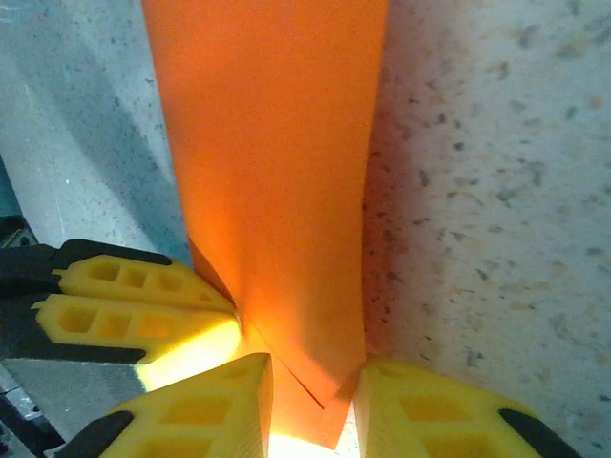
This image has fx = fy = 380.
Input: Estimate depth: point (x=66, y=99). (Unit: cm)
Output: I'd say 22.6 cm.
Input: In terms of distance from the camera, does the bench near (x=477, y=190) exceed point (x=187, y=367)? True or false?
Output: false
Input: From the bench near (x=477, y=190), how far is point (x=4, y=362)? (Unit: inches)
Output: I'd say 4.9 in.
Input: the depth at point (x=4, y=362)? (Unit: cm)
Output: That's 10.0 cm.
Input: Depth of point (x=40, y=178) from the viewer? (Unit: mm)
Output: Roughly 372 mm from the viewpoint.
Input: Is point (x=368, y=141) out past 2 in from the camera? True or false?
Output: true
